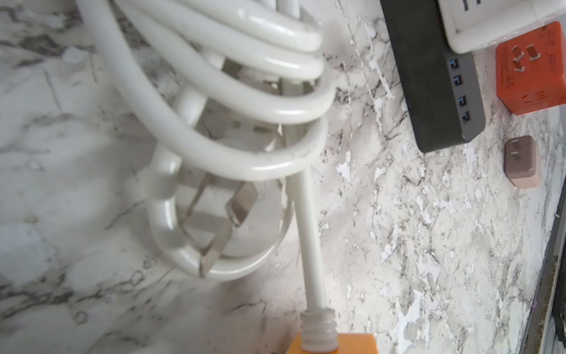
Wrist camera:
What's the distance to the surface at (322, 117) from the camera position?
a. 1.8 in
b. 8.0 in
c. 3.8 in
c.
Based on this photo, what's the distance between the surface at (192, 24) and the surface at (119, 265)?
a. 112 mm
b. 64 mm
b.
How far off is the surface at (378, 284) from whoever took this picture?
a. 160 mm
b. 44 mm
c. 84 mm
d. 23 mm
a.
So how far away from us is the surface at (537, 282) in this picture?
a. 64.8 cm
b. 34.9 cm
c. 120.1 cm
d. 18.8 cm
b.
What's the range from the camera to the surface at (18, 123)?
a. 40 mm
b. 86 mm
b.
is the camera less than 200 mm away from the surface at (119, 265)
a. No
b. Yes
b.
